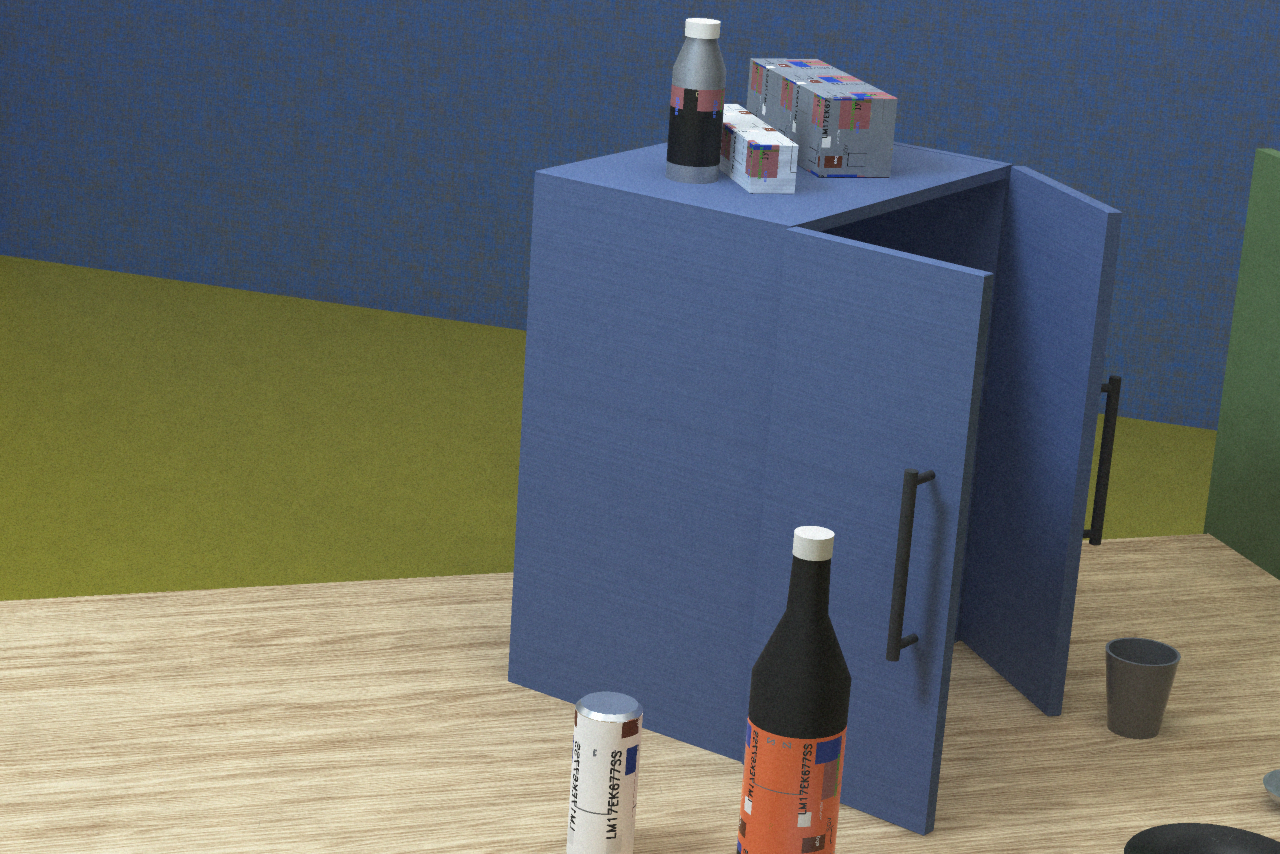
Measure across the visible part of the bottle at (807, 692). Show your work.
Real size ≈ 7.4 cm
Edge pixels: (750, 687), (849, 696)
Size in the image = sqrt((849 - 750)^2 + (696 - 687)^2) = 99 px
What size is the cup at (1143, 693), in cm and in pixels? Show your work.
Real size ≈ 9.5 cm
Edge pixels: (1143, 638), (1143, 738)
Size in the image = 738 - 638 = 100 px
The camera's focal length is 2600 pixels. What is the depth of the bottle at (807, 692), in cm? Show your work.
Distance from the camera = focal length * real size / size in the image = 2600 * 7.4 / 99 = 194.3 cm
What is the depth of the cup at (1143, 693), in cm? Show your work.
Distance from the camera = focal length * real size / size in the image = 2600 * 9.5 / 100 = 247.0 cm
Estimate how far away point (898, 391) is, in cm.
207.4
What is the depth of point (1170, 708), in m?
2.443
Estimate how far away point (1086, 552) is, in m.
2.848
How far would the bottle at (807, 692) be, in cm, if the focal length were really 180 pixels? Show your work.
Distance from the camera = focal length * real size / size in the image = 180 * 7.4 / 99 = 13.5 cm
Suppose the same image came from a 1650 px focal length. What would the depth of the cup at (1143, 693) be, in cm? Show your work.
Distance from the camera = focal length * real size / size in the image = 1650 * 9.5 / 100 = 156.8 cm
